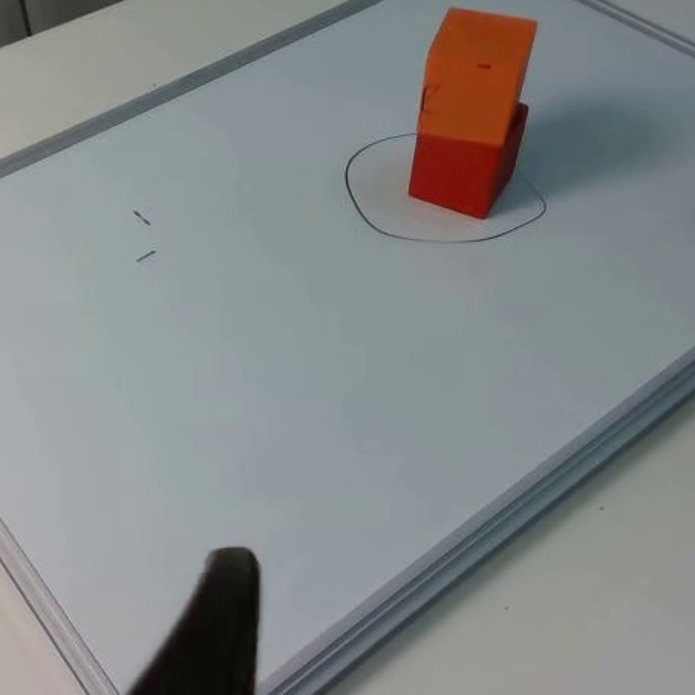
Q1. Compared with panning right, does panning the camera left carry more or less chance of the orange cube @ (473, 114) blocking the middle of the view?
A1. less

Q2. After a pan to centre the orange cube @ (473, 114) that stops halfway, on which side of centre does the orange cube @ (473, 114) remain, left or right?
A2. right

